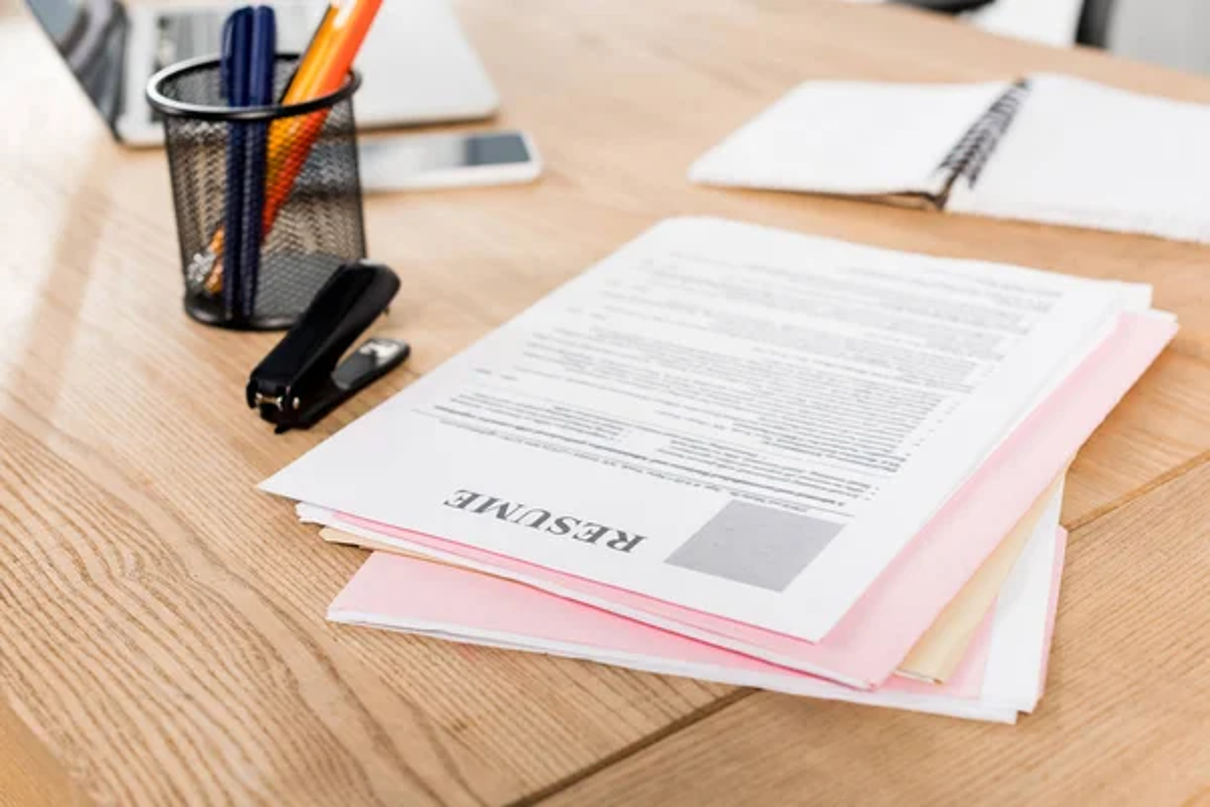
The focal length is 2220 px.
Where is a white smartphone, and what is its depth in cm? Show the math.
Position in the image: (448, 160)
Endpoints: (361, 164), (539, 158)
Span in pixels = sqrt((539 - 361)**2 + (164 - 158)**2) = 178 px
Actual span ~ 9.4 cm
Depth = focal length * actual span / span in pixels = 2220 * 9.4 / 178 = 117.2 cm
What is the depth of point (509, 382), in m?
0.921
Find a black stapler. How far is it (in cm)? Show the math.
Position in the image: (323, 346)
Endpoints: (271, 422), (392, 273)
Span in pixels = sqrt((392 - 271)**2 + (422 - 273)**2) = 192 px
Actual span ~ 8.1 cm
Depth = focal length * actual span / span in pixels = 2220 * 8.1 / 192 = 93.7 cm
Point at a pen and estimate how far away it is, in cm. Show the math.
Position in the image: (259, 152)
Endpoints: (247, 313), (267, 7)
Span in pixels = sqrt((267 - 247)**2 + (313 - 7)**2) = 307 px
Actual span ~ 13.6 cm
Depth = focal length * actual span / span in pixels = 2220 * 13.6 / 307 = 98.3 cm
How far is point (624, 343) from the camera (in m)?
0.951
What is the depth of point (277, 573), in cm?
82.7
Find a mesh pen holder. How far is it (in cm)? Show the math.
Position in the image: (279, 174)
Endpoints: (216, 59), (281, 327)
Span in pixels = sqrt((281 - 216)**2 + (327 - 59)**2) = 276 px
Actual span ~ 12.4 cm
Depth = focal length * actual span / span in pixels = 2220 * 12.4 / 276 = 99.7 cm
